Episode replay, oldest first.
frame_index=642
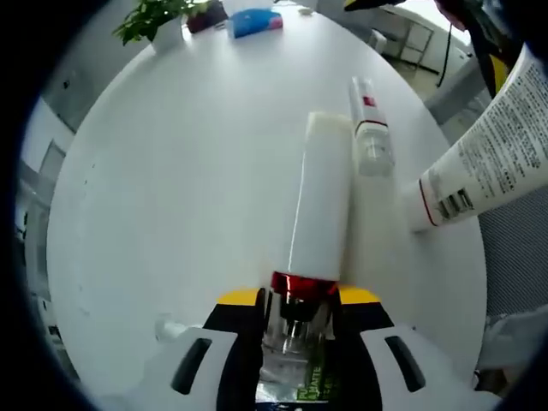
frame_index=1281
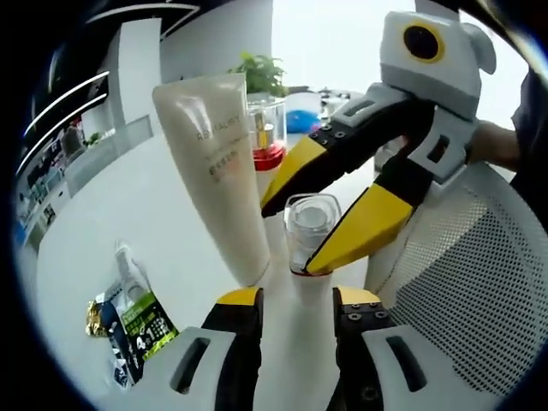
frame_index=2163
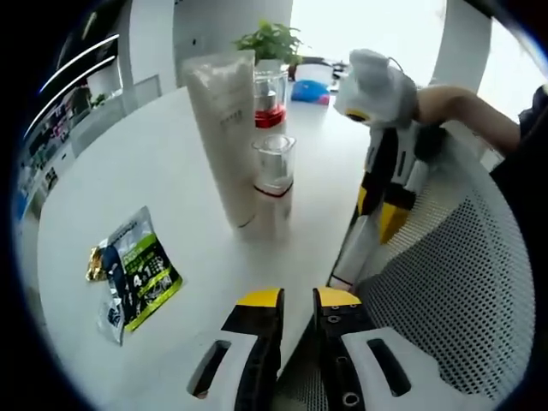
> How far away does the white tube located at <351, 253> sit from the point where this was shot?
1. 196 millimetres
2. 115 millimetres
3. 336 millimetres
1.
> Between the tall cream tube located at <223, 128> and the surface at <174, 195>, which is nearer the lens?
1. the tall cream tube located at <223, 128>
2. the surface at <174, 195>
1.
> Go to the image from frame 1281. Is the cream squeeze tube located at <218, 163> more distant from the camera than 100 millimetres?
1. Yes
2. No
2.
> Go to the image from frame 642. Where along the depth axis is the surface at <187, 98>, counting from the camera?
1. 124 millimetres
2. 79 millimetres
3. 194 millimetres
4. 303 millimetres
3.
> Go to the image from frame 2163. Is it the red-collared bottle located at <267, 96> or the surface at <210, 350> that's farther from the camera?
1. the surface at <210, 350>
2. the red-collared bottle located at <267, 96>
2.
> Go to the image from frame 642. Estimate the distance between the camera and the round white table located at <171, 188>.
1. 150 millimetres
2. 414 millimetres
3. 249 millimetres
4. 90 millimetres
1.
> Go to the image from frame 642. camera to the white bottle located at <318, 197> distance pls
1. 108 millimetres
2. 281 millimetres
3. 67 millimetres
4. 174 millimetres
1.
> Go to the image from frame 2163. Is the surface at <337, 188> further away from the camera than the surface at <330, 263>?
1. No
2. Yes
2.
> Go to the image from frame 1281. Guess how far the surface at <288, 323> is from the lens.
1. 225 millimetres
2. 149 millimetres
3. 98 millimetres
2.
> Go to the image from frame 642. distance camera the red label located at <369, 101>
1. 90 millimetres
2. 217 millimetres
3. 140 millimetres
3.
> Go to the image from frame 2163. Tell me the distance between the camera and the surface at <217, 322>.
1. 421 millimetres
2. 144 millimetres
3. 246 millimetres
2.
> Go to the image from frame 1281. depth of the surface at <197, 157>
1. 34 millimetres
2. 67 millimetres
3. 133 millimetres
2.
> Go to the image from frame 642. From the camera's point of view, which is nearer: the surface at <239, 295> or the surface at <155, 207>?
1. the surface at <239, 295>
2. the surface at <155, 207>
1.
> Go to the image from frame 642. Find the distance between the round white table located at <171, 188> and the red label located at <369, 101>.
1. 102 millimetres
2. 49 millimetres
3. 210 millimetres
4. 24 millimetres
3.
